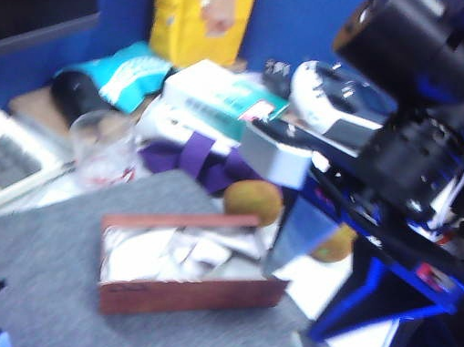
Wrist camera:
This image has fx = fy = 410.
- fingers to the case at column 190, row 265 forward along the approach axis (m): 0.241
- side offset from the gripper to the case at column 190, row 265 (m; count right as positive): 0.009
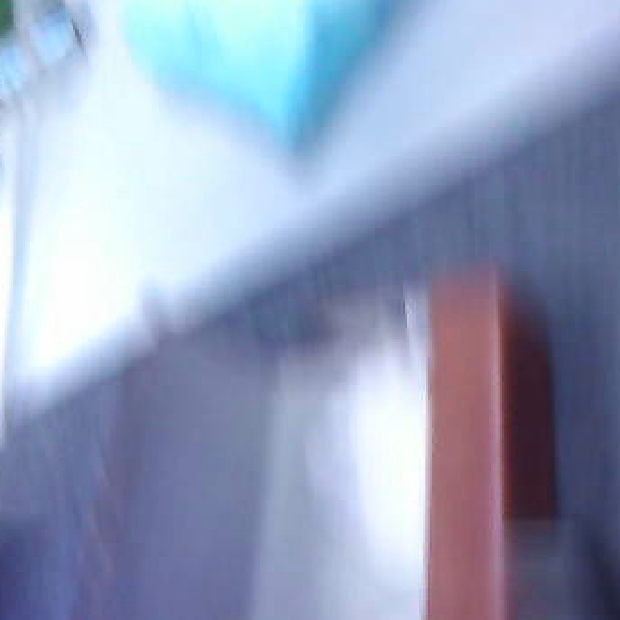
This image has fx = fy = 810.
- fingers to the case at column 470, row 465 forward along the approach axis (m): 0.066
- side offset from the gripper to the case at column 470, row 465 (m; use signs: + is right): 0.033
